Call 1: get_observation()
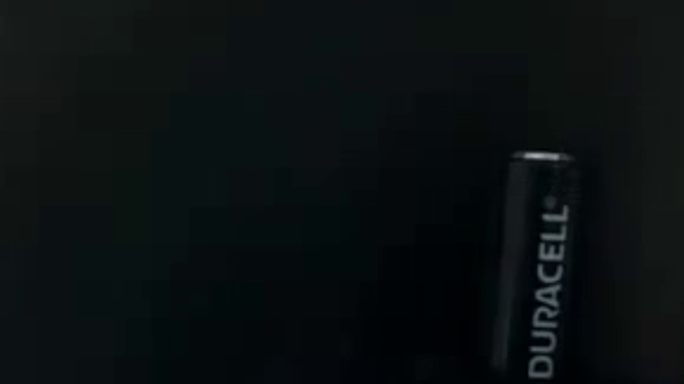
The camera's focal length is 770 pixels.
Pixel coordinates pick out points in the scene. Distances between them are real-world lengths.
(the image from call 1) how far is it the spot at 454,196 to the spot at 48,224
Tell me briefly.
6.7 centimetres
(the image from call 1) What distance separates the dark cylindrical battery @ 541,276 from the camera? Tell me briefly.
Around 11.2 centimetres.
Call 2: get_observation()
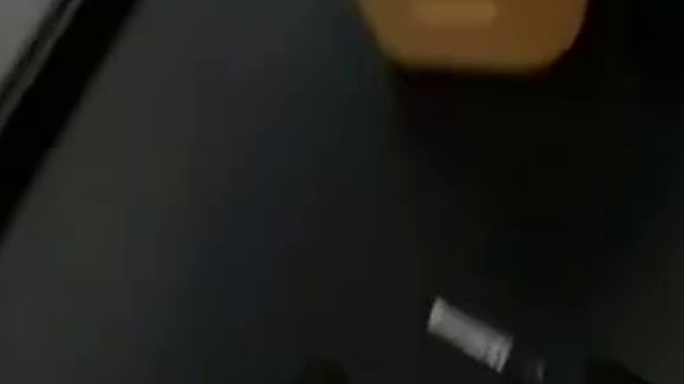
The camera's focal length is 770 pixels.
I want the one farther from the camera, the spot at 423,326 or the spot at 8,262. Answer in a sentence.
The spot at 8,262 is deeper.
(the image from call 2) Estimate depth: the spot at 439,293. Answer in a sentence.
It's 28.0 centimetres away.
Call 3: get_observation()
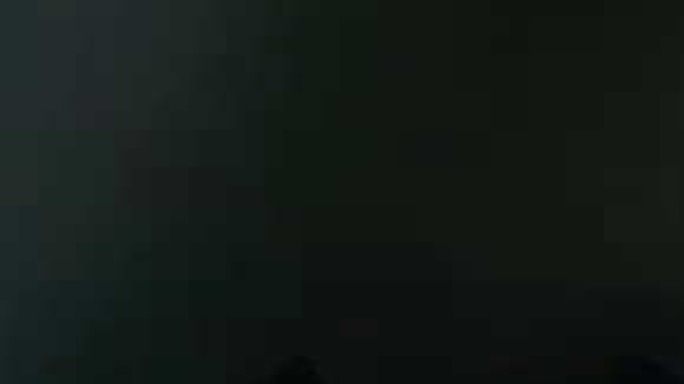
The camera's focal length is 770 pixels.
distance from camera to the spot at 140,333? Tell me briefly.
Somewhere near 24.3 centimetres.
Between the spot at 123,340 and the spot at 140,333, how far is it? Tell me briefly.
About 0.6 centimetres, straight-line.
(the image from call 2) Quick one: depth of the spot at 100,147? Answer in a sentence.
The spot at 100,147 sits about 37.2 centimetres away.
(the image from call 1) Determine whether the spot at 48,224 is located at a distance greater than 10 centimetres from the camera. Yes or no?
yes
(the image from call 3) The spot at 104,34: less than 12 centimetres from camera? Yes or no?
no
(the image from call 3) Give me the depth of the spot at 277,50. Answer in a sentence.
It's 24.9 centimetres away.
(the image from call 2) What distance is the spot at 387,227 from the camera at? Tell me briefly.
Around 30.3 centimetres.
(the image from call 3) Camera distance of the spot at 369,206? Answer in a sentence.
It's roughly 22.8 centimetres from the lens.
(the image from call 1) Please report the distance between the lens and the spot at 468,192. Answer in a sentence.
The camera is 11.7 centimetres from the spot at 468,192.
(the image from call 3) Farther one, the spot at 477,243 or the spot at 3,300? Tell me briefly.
The spot at 3,300.
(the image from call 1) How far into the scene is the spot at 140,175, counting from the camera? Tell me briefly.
Roughly 12.7 centimetres from the viewpoint.
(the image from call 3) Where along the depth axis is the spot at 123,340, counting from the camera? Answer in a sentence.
The depth is 24.5 centimetres.
